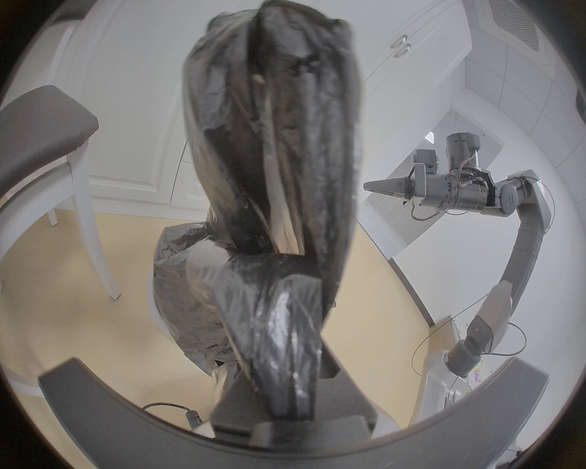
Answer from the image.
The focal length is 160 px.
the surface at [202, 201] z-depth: 55.5 centimeters
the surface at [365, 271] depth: 135.4 centimeters
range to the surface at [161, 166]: 37.1 centimeters
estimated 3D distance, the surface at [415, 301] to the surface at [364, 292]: 128.3 centimeters
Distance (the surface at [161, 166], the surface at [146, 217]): 23.0 centimeters
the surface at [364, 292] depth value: 109.0 centimeters
